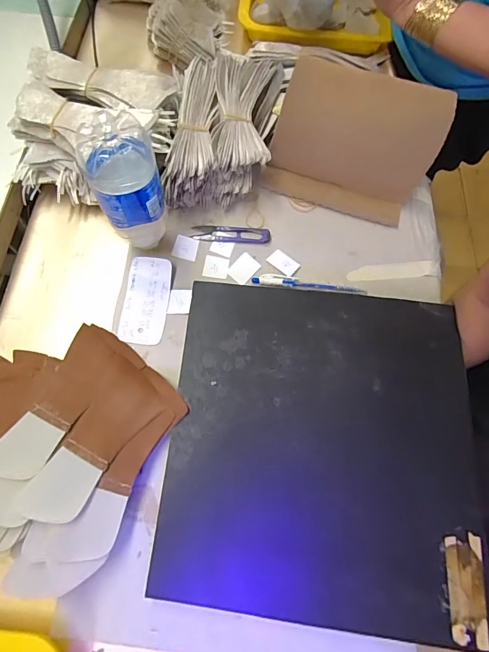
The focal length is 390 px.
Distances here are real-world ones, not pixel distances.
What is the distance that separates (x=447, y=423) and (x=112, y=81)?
0.528 metres

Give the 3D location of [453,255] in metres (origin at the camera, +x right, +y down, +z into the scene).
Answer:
(0.740, -0.276, 1.459)

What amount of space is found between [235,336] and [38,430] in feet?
0.721

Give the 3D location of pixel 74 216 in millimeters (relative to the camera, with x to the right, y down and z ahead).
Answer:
(-224, -146, 475)

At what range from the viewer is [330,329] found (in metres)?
0.458

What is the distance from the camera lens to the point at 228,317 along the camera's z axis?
0.449 meters

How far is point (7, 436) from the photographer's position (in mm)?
383

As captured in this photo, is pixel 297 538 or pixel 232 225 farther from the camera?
pixel 232 225

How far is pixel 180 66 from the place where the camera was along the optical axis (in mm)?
535

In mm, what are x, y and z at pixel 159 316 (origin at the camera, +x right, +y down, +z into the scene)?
(-103, -17, 461)

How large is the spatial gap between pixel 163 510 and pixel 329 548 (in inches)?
6.17

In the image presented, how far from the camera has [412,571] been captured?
0.414 metres

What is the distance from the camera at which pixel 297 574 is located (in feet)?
1.327

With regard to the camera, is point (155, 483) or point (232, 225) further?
point (232, 225)

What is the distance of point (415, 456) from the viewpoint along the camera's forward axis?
1.433ft

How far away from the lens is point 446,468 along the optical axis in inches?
17.19

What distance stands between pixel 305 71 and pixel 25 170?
356 mm

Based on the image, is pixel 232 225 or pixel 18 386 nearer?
pixel 18 386

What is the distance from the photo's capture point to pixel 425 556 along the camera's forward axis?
0.418m

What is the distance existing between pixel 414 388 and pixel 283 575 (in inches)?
8.63

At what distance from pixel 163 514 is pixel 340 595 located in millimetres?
170
